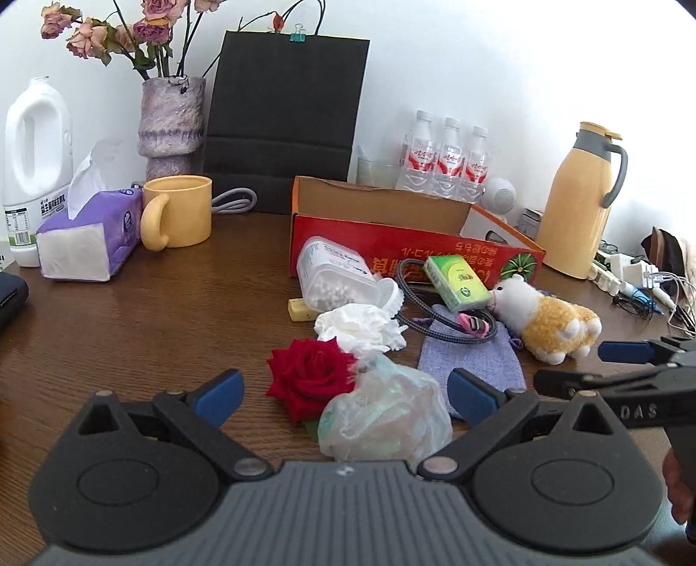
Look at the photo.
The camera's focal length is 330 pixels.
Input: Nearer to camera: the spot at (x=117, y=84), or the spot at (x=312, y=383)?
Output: The spot at (x=312, y=383)
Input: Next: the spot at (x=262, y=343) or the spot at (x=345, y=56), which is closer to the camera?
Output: The spot at (x=262, y=343)
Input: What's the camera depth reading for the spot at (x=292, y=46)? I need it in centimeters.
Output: Approximately 41.9 centimetres
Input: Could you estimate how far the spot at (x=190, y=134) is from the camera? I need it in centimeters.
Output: Approximately 47.9 centimetres
